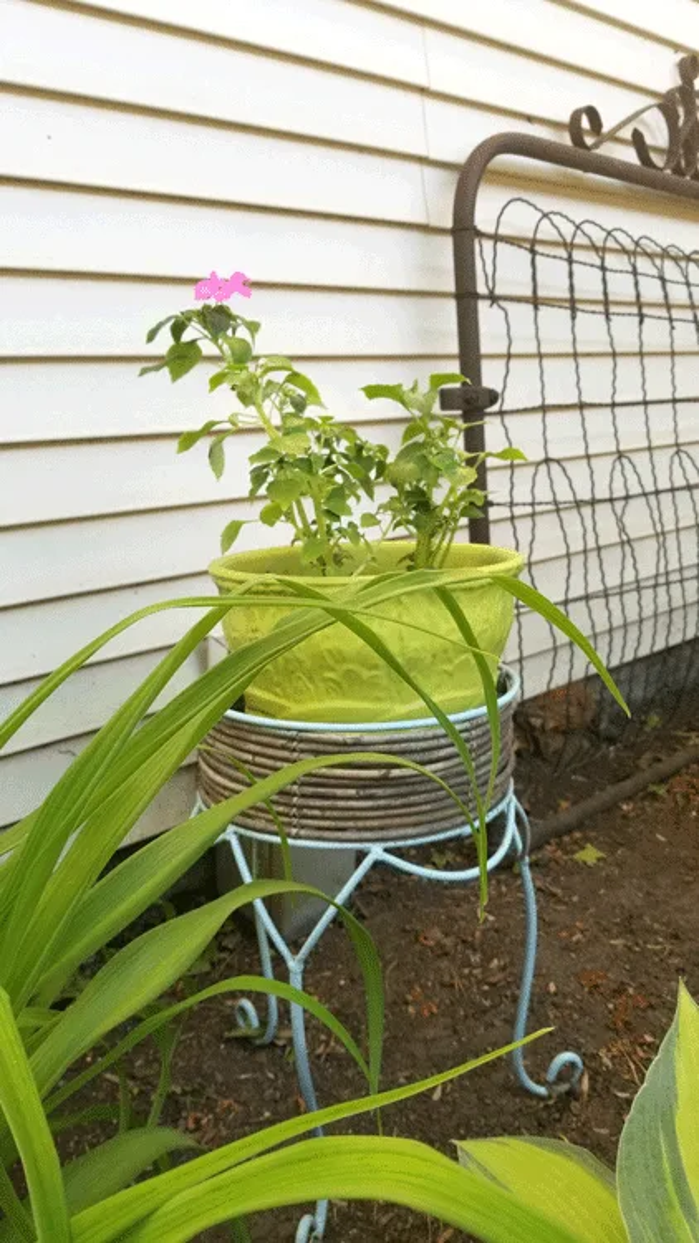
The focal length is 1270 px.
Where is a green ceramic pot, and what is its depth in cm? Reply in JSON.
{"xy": [348, 660], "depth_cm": 104.9}
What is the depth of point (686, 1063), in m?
0.779
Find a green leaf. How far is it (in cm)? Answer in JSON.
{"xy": [138, 980], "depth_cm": 76.7}
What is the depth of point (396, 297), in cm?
164.2
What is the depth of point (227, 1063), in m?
1.288
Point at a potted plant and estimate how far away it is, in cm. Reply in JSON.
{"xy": [348, 532], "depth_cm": 115.0}
